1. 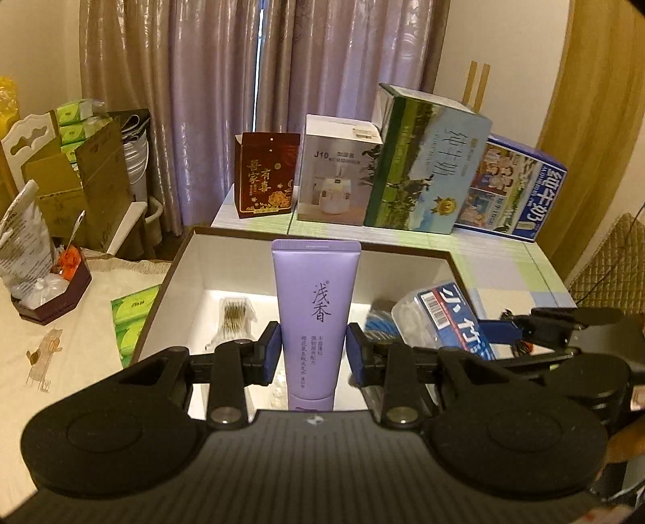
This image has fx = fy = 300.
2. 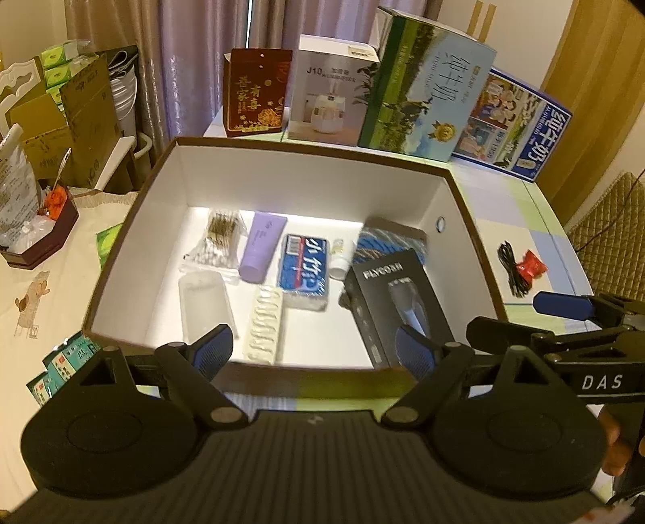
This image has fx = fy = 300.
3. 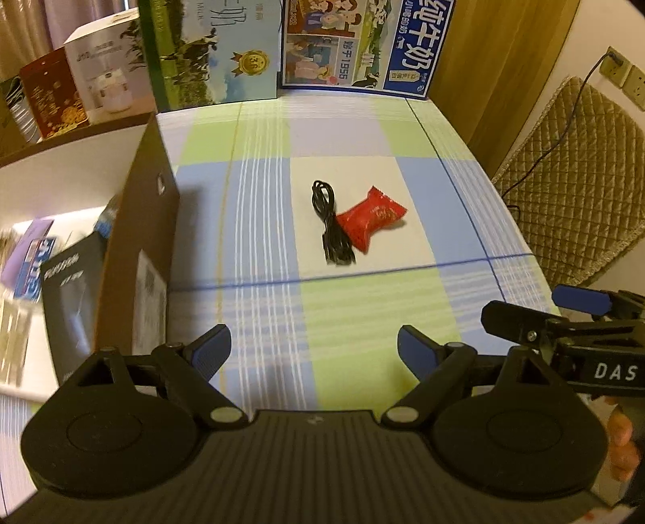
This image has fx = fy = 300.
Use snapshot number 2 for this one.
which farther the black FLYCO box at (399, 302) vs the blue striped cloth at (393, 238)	The blue striped cloth
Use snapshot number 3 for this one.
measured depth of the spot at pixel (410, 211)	34.6 cm
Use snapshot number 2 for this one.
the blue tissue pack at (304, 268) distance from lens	32.9 cm
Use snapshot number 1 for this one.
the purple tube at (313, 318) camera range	12.7 cm
